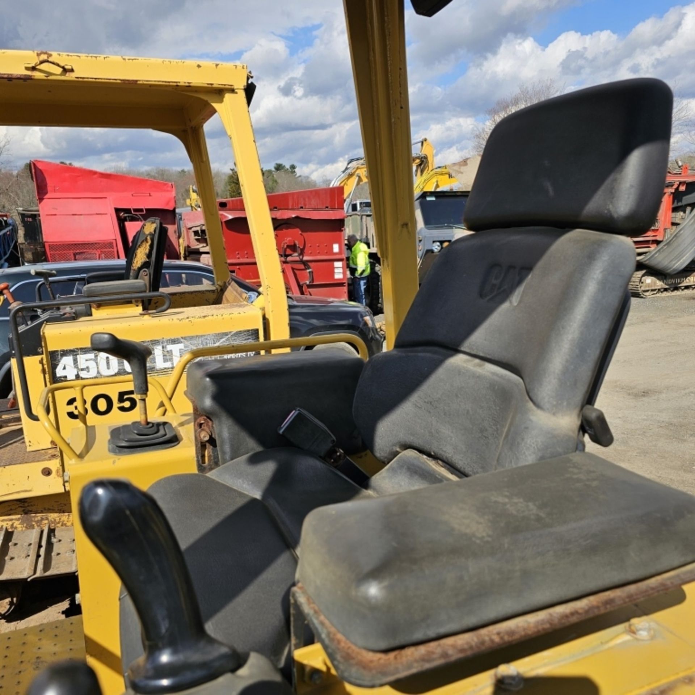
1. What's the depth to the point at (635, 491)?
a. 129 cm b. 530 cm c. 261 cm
a.
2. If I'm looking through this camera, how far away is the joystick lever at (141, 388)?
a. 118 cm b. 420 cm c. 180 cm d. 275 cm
c.
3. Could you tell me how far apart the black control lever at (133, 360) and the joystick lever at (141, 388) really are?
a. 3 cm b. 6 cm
b.
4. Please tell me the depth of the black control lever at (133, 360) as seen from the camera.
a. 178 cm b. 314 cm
a.
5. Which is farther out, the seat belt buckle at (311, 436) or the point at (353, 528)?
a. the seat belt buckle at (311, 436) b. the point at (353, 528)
a.
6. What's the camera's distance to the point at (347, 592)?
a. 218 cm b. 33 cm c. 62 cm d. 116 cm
d.
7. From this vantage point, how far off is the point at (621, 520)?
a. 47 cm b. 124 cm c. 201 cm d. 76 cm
b.
